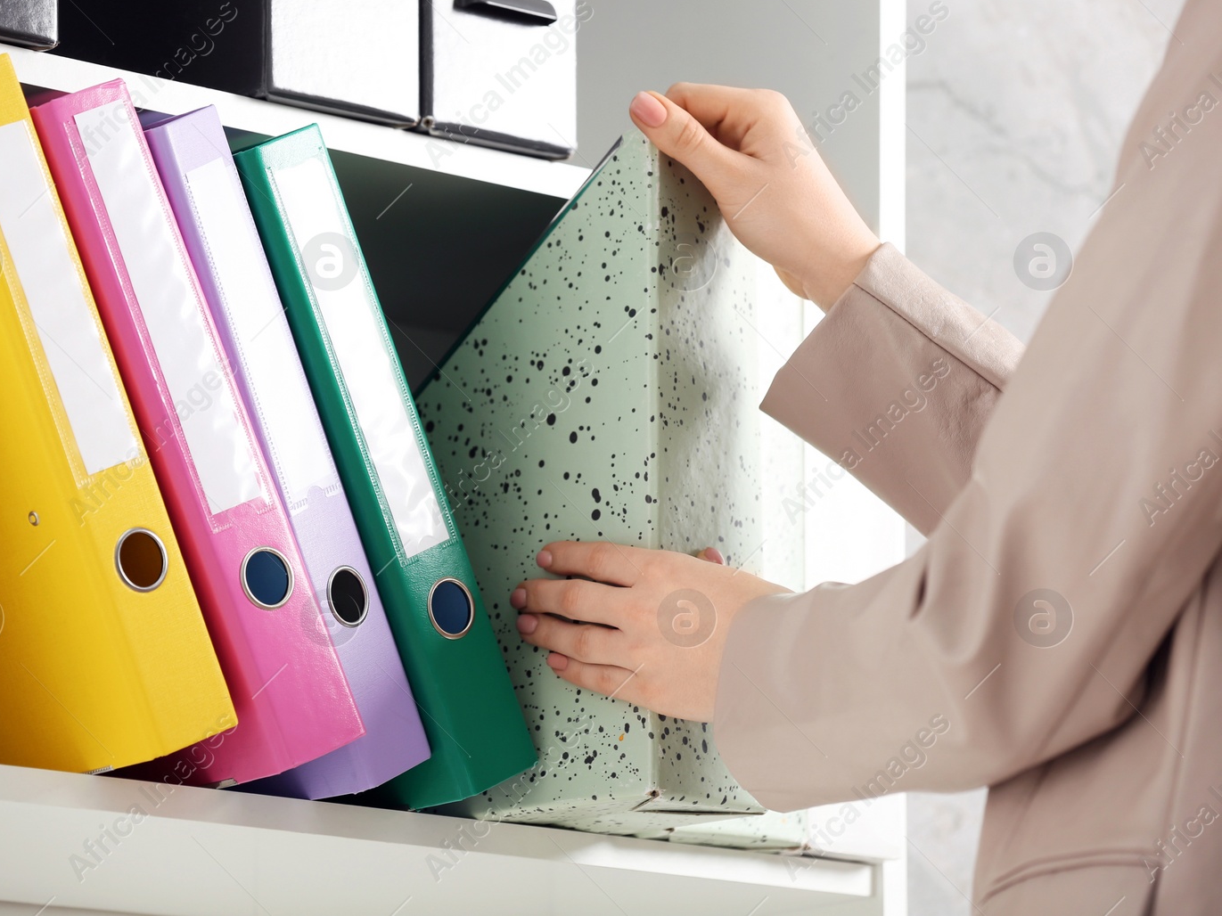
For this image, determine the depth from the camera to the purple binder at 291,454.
Roughly 91.5 cm from the viewpoint.
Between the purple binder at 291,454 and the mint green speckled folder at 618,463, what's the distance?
Around 15.6 cm.
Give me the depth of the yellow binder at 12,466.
That's 85.5 cm.
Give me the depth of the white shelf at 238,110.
Roughly 95.8 cm.
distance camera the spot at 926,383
It's 100.2 cm away.
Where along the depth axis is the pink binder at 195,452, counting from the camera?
It's 87.9 cm away.
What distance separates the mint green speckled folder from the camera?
Looks like 95.9 cm.
